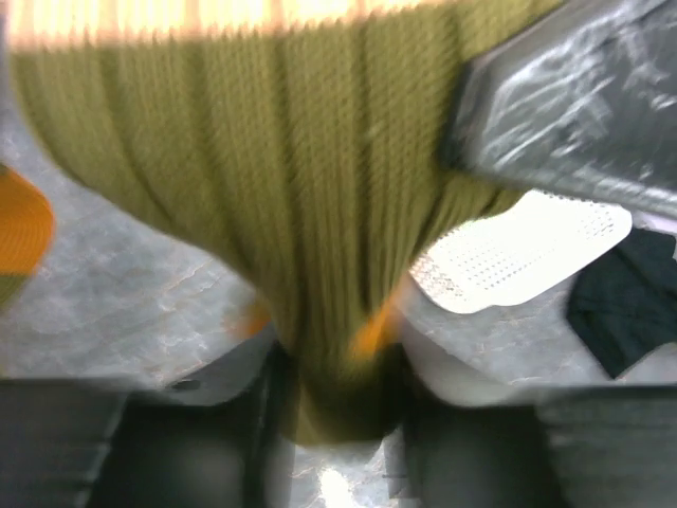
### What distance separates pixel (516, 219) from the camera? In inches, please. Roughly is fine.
approx. 24 inches

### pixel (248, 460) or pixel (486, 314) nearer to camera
pixel (248, 460)

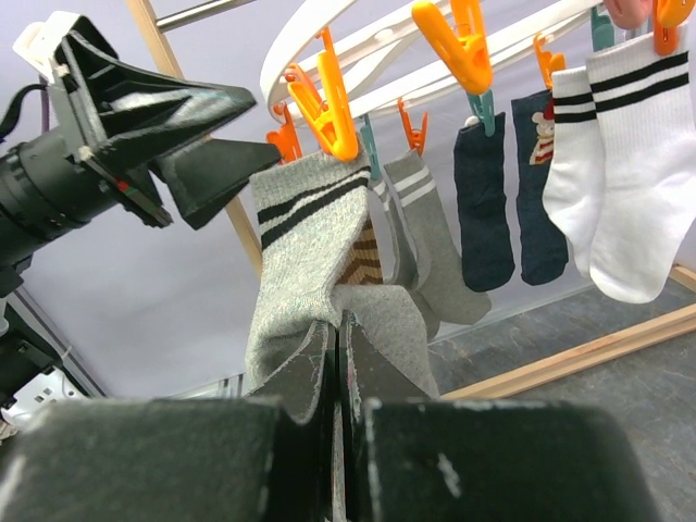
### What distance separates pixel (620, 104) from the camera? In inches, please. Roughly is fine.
approx. 13 inches

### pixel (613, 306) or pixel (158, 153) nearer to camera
pixel (158, 153)

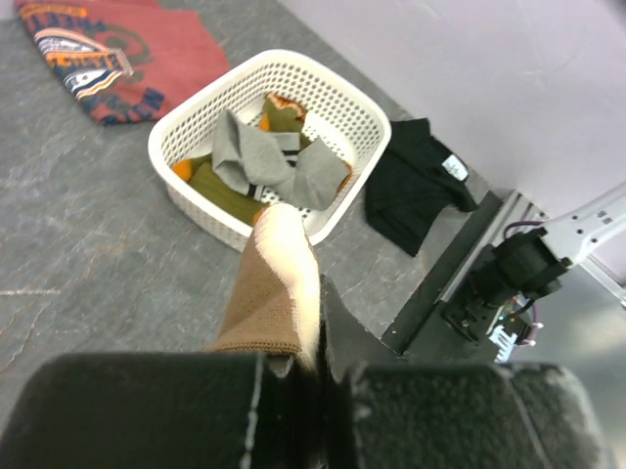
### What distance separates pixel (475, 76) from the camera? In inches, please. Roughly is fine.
approx. 29 inches

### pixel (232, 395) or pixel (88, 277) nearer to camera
pixel (232, 395)

